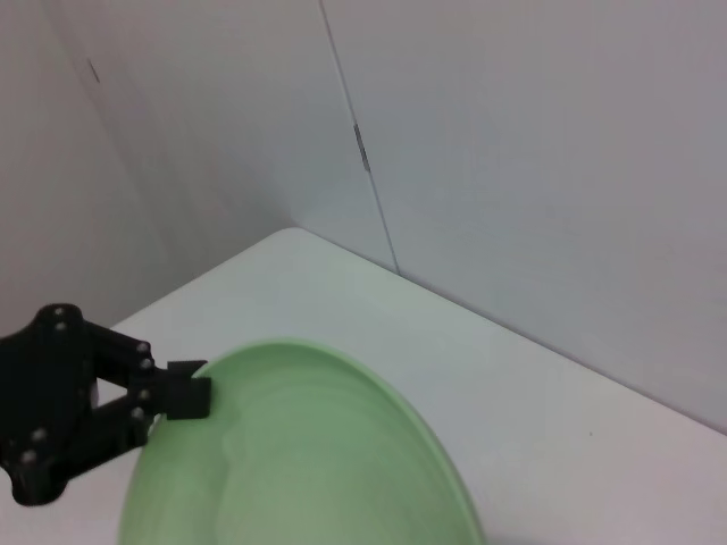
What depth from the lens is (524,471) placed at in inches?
18.50

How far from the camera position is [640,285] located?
1.478 feet

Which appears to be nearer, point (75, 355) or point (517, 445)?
point (75, 355)

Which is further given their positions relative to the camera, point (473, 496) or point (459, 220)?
point (459, 220)

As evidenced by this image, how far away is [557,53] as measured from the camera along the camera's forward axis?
40.6 cm

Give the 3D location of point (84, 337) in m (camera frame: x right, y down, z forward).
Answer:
(-0.130, 0.029, 0.315)

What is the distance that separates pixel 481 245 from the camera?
1.869 ft

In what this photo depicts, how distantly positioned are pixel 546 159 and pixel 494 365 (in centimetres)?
18.5

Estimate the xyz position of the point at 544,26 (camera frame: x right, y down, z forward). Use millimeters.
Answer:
(101, -144, 403)

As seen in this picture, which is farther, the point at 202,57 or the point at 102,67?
the point at 102,67

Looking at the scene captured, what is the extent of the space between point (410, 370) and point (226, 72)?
16.19 inches

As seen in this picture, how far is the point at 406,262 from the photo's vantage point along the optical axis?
0.690 metres

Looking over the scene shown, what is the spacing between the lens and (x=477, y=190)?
53.2 cm

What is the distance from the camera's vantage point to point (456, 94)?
1.624ft

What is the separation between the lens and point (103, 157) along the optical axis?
4.158 ft

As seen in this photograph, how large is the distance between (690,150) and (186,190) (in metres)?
0.902

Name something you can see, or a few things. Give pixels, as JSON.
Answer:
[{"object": "plate", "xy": [307, 453]}]

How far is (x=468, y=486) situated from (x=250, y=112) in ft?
1.626
